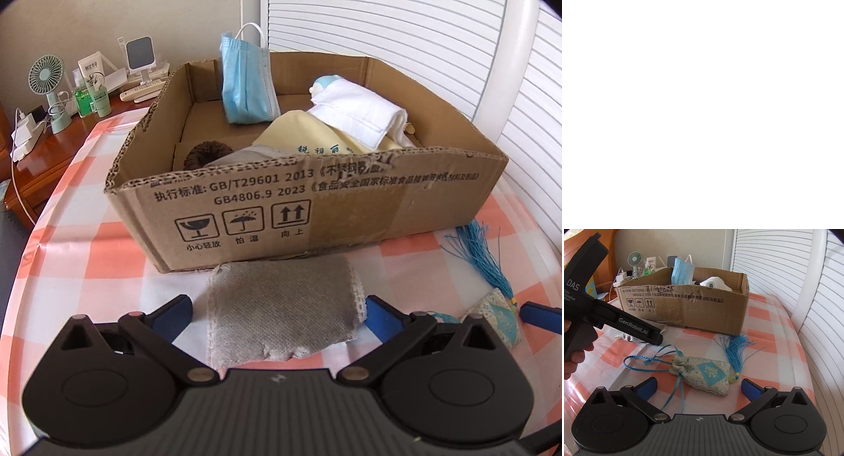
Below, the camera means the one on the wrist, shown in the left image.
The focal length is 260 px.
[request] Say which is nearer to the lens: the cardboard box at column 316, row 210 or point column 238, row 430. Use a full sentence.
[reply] Of the two, the cardboard box at column 316, row 210 and point column 238, row 430, the one nearest the camera is point column 238, row 430.
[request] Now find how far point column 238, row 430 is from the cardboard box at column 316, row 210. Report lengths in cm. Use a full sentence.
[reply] Taking depth into account, the cardboard box at column 316, row 210 and point column 238, row 430 are 11.0cm apart.
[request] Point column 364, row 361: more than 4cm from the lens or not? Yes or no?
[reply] yes
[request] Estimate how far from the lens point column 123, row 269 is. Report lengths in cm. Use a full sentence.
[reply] From the lens, point column 123, row 269 is about 16.4cm away.
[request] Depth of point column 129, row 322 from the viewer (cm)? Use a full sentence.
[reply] The camera sees point column 129, row 322 at a depth of 8.1cm.
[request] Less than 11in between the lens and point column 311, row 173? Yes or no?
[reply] yes
